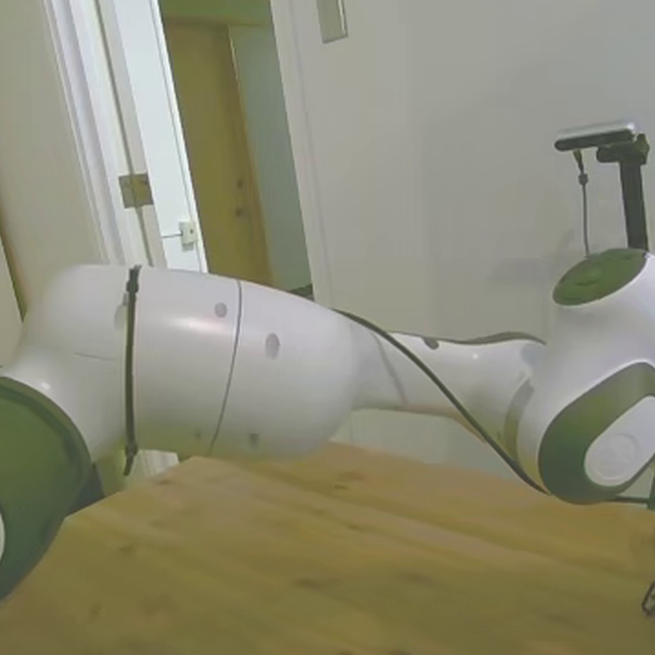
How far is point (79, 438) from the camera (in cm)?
36.0
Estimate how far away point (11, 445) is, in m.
0.33
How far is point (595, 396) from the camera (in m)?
0.47
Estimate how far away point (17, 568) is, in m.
0.33
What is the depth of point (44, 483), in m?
0.34
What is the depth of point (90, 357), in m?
0.37
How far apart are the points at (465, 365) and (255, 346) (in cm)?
23.0
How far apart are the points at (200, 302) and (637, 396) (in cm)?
28.1
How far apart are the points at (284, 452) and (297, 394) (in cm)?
4.3
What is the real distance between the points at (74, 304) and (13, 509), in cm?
11.0
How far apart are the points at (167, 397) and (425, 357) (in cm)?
23.0
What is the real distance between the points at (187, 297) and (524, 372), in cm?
25.6
